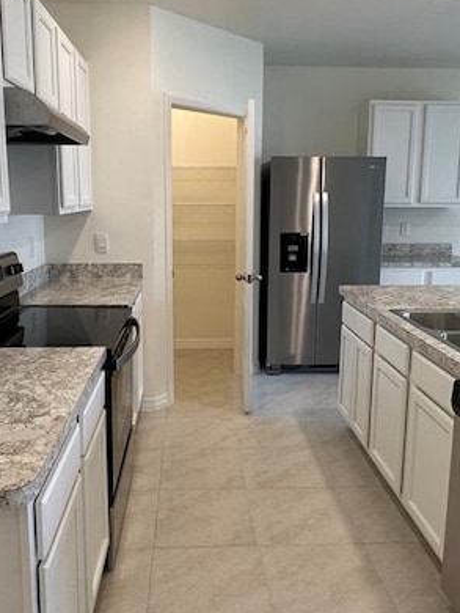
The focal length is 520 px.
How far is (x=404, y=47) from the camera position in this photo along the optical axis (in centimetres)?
423

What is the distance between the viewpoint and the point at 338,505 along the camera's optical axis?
2.57m

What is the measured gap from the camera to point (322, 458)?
3012 millimetres

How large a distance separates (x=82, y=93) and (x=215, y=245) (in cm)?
227

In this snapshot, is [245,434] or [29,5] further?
[245,434]

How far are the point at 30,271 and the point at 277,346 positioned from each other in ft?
7.28

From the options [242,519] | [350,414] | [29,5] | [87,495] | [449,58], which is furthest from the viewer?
[449,58]

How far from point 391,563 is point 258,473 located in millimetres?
838

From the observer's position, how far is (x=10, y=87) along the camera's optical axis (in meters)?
1.75

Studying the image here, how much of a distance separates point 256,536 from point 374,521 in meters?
0.56

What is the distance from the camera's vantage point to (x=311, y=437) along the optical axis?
327cm

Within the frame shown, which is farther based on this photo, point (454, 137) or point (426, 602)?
point (454, 137)

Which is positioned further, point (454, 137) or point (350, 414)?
point (454, 137)

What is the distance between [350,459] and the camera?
3.00m

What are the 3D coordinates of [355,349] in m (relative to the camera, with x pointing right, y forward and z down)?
(0.70, 2.95, 0.23)

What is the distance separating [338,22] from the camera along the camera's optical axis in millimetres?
3557

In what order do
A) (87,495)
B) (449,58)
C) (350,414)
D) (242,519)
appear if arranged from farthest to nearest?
1. (449,58)
2. (350,414)
3. (242,519)
4. (87,495)

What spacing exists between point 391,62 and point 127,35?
269cm

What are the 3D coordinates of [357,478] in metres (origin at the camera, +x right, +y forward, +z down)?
(0.66, 2.81, 0.90)

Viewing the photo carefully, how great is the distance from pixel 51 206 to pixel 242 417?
1.88 m

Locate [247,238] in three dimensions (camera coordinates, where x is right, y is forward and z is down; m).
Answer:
(0.10, 3.39, -0.46)

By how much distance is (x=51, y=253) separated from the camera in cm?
339

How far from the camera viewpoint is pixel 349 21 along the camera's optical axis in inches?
139
